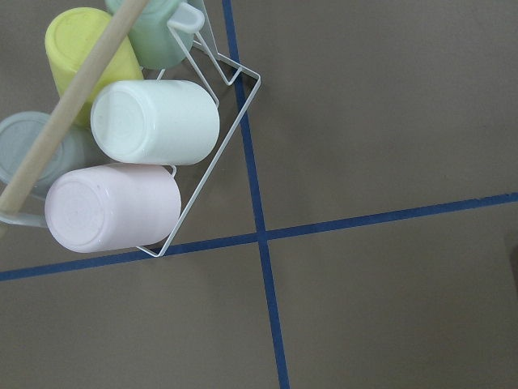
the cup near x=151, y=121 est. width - 6 centimetres
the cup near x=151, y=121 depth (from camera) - 26 centimetres
